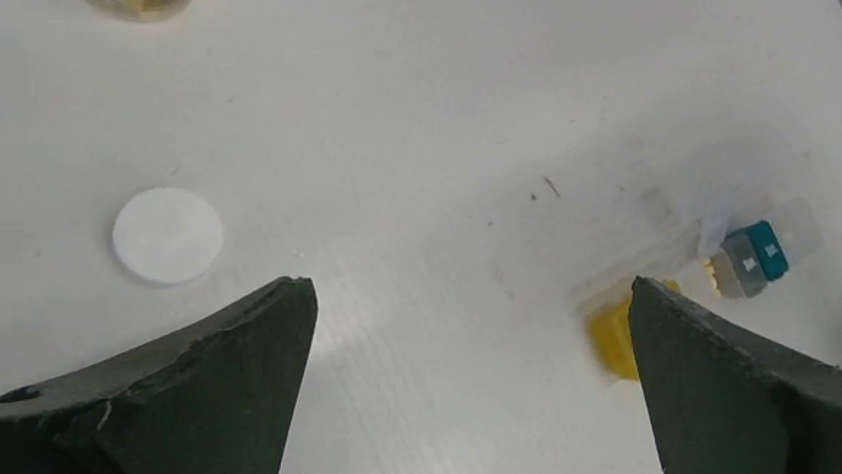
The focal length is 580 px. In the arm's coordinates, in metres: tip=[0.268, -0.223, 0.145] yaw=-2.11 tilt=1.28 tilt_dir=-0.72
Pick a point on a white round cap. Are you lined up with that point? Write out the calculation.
White round cap: pixel (167, 228)
Going straight down, the gripper lands at: (326, 344)
Offset right in the image ~ -0.070 m
Offset up in the image ~ 0.041 m
Image right, in the arm's axes = (cos(yaw), sin(yaw)) = (cos(-2.11), sin(-2.11)) = (-0.513, -0.858)
Image up, in the arm's axes = (-sin(yaw), cos(yaw)) = (0.858, -0.513)
Move = offset right * image right + offset up * image up = -0.070 * (-0.513, -0.858) + 0.041 * (0.858, -0.513) = (0.071, 0.039) m
Target = tip + move = (0.268, -0.223) + (0.071, 0.039) = (0.339, -0.184) m
Length of the move = sqrt(0.071**2 + 0.039**2) = 0.081 m
Lined up (within 0.02 m)? 0.081 >= 0.02, so no
